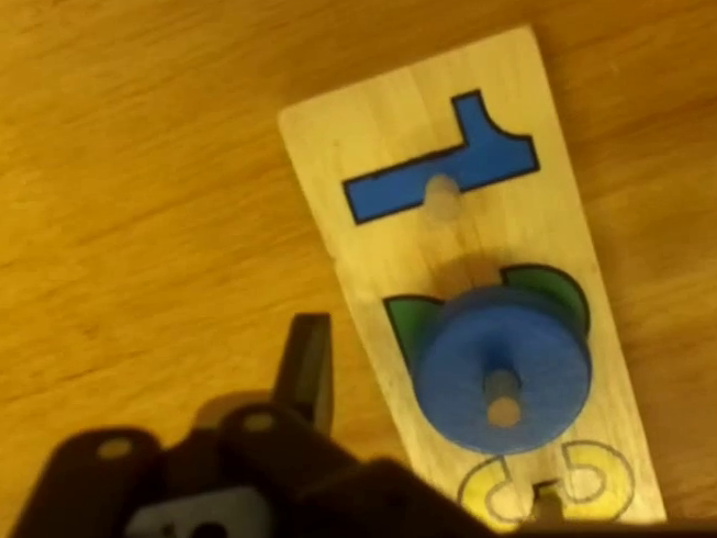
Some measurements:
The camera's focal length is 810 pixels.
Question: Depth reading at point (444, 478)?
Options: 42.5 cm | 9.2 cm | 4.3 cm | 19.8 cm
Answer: 19.8 cm

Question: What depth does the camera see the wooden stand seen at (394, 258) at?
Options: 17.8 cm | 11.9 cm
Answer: 17.8 cm

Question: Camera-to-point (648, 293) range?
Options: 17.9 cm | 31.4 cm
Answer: 17.9 cm

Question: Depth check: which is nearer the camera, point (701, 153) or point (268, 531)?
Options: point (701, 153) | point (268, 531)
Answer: point (268, 531)

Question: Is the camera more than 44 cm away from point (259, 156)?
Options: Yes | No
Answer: No

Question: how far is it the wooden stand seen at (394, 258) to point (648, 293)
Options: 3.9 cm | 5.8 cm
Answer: 5.8 cm

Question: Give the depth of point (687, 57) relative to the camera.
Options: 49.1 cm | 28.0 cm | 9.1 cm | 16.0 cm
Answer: 16.0 cm

